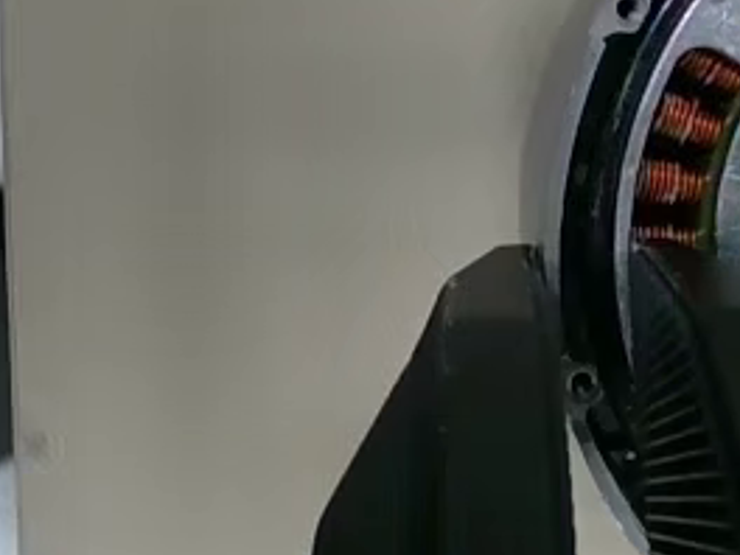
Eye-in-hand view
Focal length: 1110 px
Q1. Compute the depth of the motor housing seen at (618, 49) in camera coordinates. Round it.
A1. approximately 4 inches

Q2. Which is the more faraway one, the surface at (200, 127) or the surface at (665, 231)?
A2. the surface at (200, 127)

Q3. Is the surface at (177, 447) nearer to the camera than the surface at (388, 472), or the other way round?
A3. the surface at (388, 472)

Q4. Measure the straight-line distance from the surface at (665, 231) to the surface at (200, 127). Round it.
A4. approximately 2 inches

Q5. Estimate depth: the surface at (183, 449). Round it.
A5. approximately 5 inches

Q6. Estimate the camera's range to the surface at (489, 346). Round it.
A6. approximately 3 inches

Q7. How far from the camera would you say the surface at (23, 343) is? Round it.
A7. approximately 5 inches

